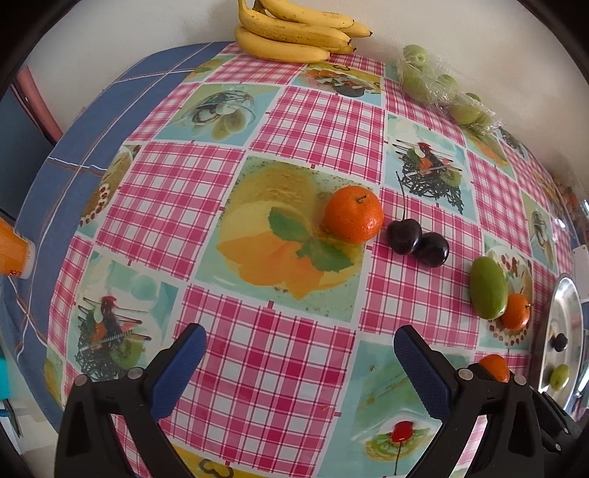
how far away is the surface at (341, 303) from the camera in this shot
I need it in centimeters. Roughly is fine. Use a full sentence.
The distance between the camera and the surface at (341, 303) comes out to 15 centimetres.

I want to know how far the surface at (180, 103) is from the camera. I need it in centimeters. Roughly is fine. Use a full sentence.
From where the picture was taken, the surface at (180, 103) is about 21 centimetres away.

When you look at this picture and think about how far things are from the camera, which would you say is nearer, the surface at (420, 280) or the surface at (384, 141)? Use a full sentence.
Of the two, the surface at (420, 280) and the surface at (384, 141), the one nearest the camera is the surface at (420, 280).

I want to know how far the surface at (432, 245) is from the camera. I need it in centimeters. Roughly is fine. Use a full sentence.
The surface at (432, 245) appears at a camera distance of 14 centimetres.

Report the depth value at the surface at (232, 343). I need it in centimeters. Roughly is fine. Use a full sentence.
The camera sees the surface at (232, 343) at a depth of 14 centimetres.

